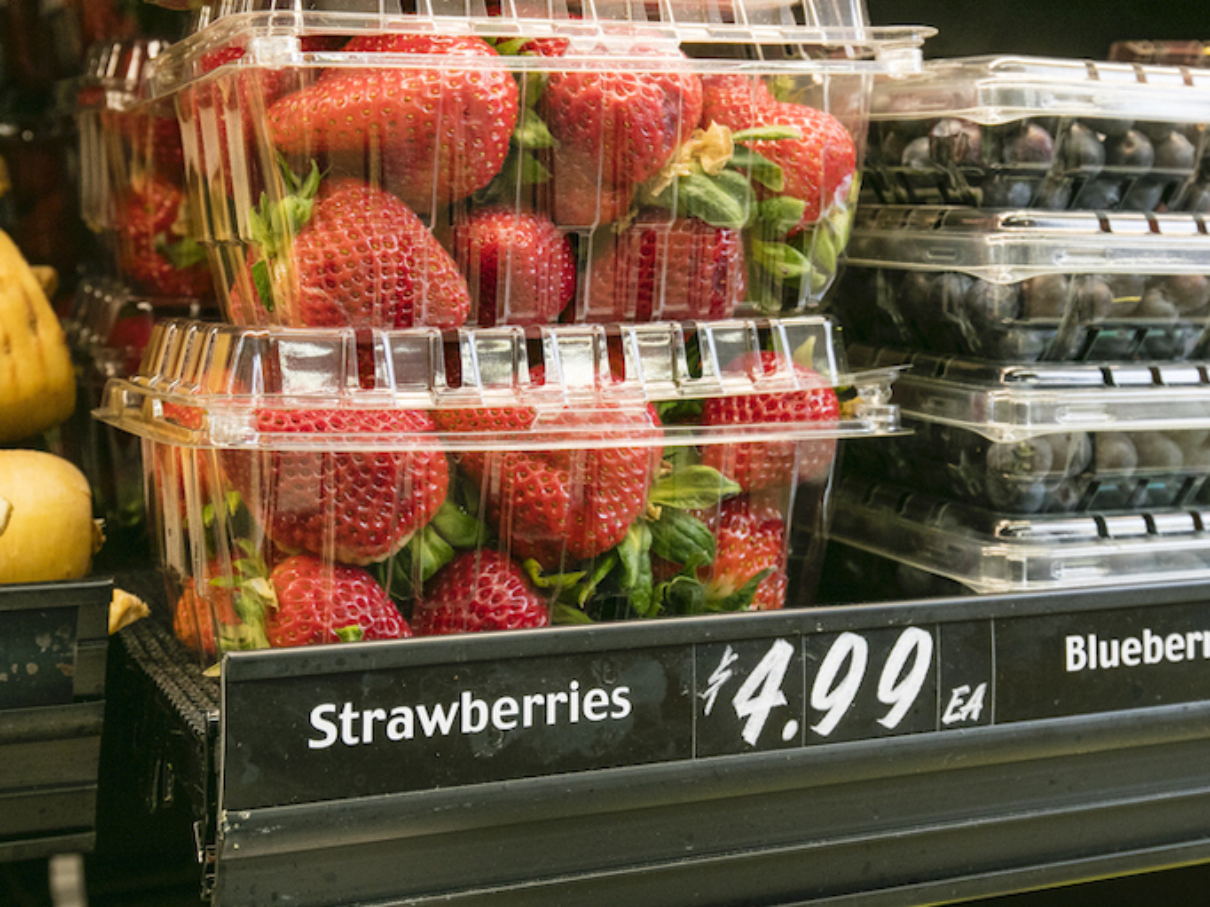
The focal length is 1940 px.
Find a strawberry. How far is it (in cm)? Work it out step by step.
Pixel: (407, 118)
Edge pixels: (267, 123), (517, 116)
Size in the image = sqrt((517 - 267)^2 + (123 - 116)^2) = 250 px
Physical size ≈ 5.6 cm
Distance = focal length * physical size / size in the image = 1940 * 5.6 / 250 = 43.5 cm
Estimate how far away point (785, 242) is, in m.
0.482
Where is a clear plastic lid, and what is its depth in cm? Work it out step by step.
Pixel: (494, 380)
Edge pixels: (110, 386), (889, 380)
Size in the image = sqrt((889 - 110)^2 + (386 - 380)^2) = 779 px
Physical size ≈ 17.9 cm
Distance = focal length * physical size / size in the image = 1940 * 17.9 / 779 = 44.6 cm
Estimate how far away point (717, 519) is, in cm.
47.3
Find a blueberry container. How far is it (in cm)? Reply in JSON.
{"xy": [1054, 542], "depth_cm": 51.3}
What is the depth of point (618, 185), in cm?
45.2
